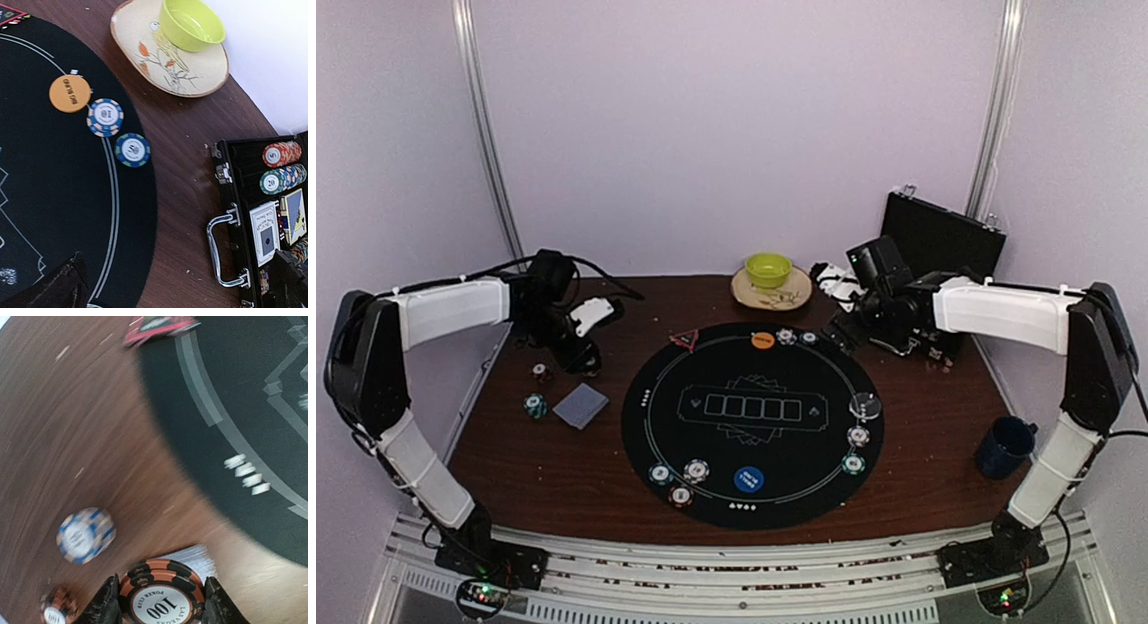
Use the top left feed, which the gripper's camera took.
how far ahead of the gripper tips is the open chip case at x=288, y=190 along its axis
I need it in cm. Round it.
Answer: 23
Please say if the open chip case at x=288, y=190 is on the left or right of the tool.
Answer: right
